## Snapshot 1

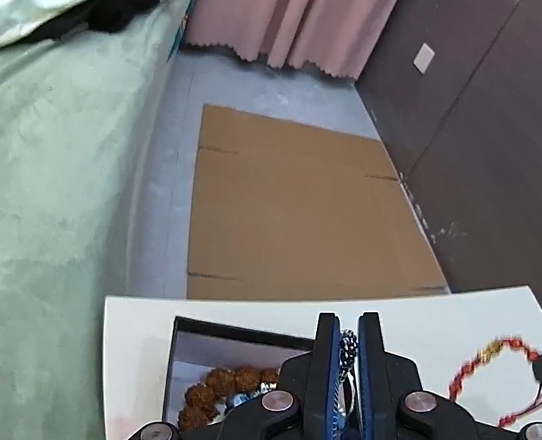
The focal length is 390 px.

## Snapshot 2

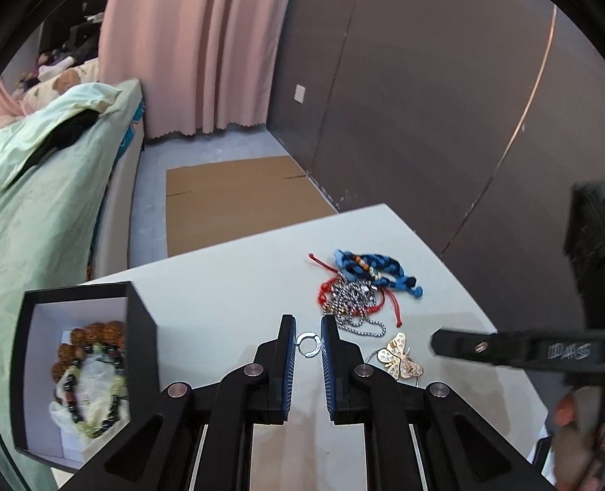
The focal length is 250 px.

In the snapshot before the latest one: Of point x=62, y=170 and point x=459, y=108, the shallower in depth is point x=62, y=170.
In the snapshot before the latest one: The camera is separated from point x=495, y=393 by 0.28 m.
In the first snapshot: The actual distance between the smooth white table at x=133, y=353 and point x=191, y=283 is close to 0.58 m.
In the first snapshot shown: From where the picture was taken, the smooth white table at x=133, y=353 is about 0.24 m away.
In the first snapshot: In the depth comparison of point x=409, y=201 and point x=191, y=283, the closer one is point x=191, y=283.
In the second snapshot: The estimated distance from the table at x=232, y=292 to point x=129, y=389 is 0.12 m.
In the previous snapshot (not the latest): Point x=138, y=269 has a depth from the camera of 0.79 m.
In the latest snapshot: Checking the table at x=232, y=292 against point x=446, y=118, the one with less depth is the table at x=232, y=292.
